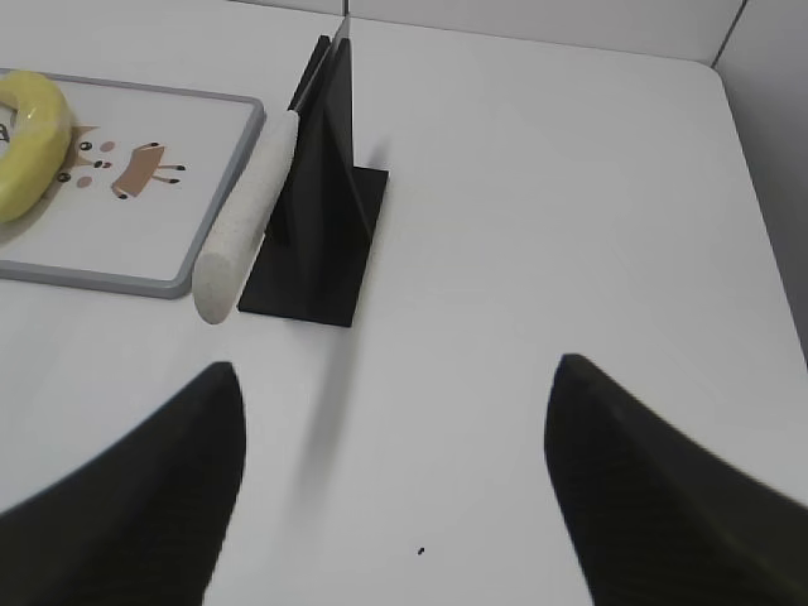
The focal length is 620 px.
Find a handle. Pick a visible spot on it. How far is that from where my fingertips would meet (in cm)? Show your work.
Where the fingertips would meet: pixel (400, 409), depth ≈ 12.1 cm
Handle: pixel (229, 253), depth ≈ 25.8 cm
Ahead = object depth - fingertip depth = 25.8 - 12.1 = 13.7 cm
Right of the fingertips ≈ -7.3 cm
Down from the fingertips ≈ -3.6 cm
Total distance = √(ahead² + right² + down²) = √(13.7² + (-7.3)² + (-3.6)²) = 15.9 cm
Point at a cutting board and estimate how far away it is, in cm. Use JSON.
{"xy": [158, 154], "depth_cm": 50.8}
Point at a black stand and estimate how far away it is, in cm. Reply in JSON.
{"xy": [307, 274], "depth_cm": 40.2}
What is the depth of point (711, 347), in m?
0.425
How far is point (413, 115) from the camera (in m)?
0.569
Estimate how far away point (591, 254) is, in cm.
47.3
